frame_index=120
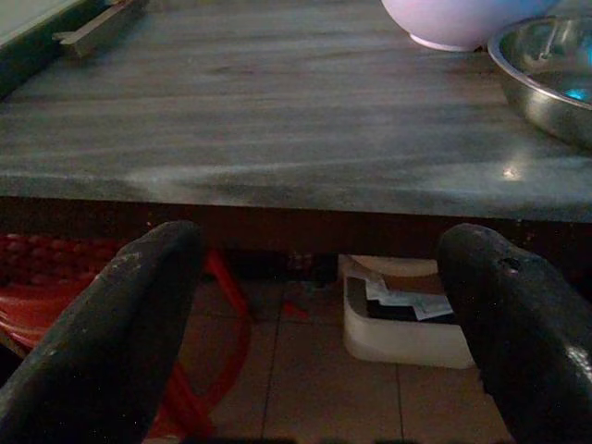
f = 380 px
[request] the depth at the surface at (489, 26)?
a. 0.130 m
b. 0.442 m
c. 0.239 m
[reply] c. 0.239 m
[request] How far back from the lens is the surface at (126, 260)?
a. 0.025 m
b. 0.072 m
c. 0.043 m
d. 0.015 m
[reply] b. 0.072 m
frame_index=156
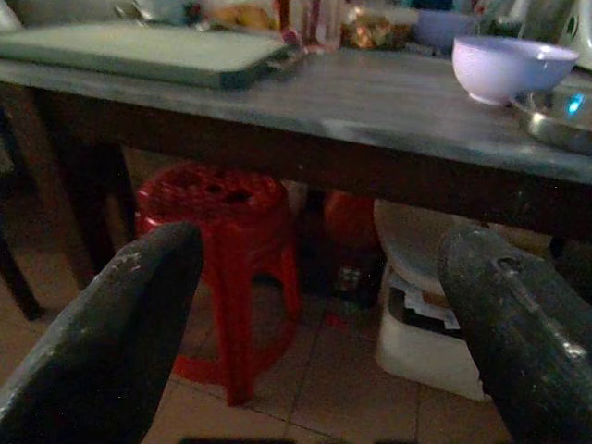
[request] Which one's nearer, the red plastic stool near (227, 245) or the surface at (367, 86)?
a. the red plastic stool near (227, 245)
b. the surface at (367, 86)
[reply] b. the surface at (367, 86)
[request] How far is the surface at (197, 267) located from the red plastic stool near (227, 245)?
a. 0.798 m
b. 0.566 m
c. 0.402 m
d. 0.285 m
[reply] b. 0.566 m
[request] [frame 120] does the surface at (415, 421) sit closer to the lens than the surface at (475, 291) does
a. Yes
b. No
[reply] b. No
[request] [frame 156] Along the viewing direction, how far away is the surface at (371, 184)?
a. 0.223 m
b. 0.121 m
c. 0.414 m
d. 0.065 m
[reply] c. 0.414 m
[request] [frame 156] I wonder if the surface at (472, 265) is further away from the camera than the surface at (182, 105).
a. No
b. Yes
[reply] a. No
